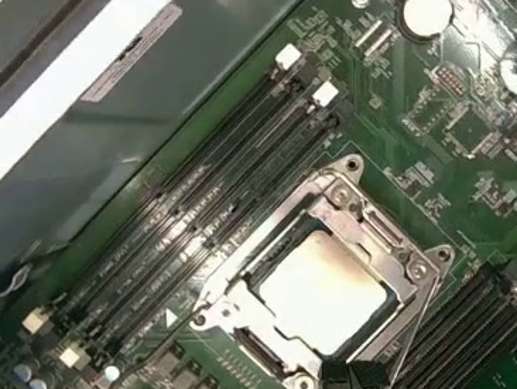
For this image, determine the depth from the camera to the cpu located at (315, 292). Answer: 0.237 m.
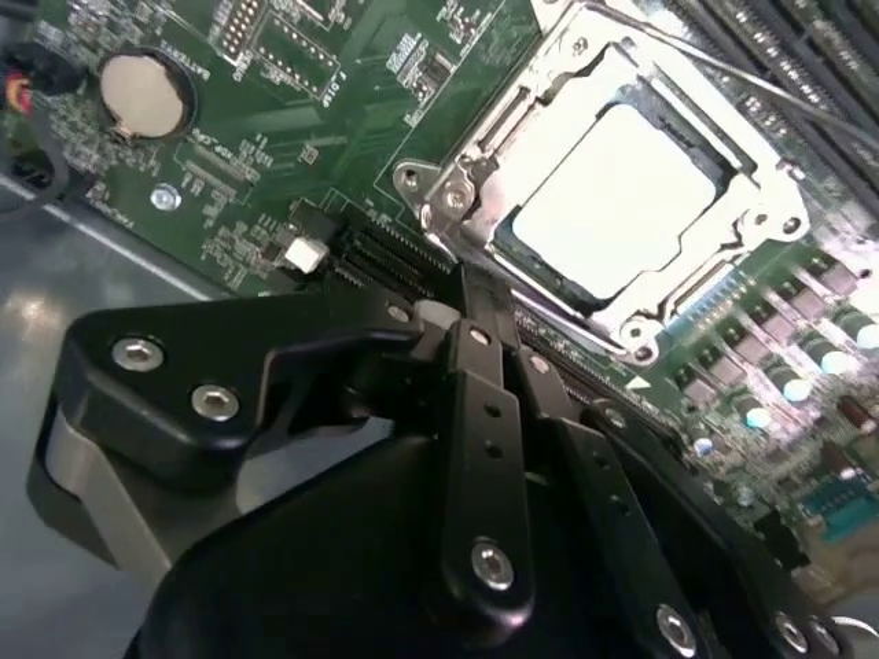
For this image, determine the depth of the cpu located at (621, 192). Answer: 0.144 m.
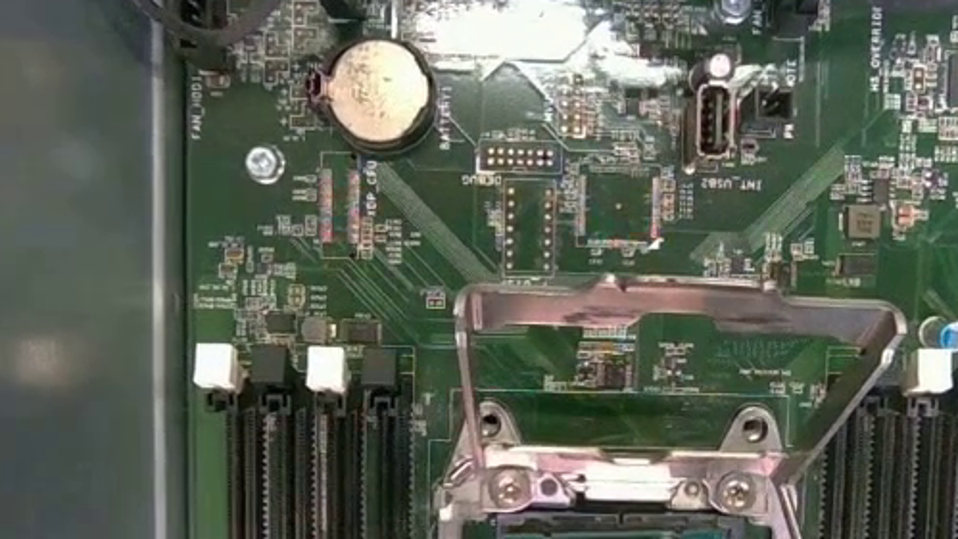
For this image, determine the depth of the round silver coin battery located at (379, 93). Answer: 0.149 m.
